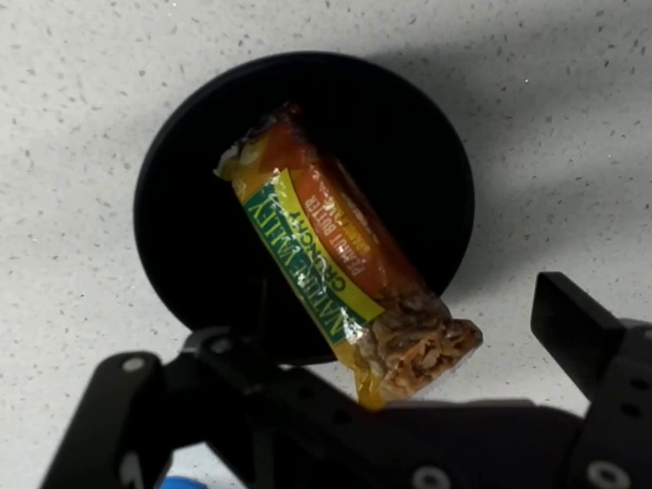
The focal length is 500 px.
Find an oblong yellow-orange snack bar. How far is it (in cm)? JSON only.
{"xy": [394, 335], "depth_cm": 16.0}
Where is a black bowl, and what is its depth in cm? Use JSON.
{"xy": [425, 165], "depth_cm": 18.8}
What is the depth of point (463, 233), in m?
0.184
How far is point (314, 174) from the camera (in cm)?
17.1
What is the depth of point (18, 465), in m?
0.297
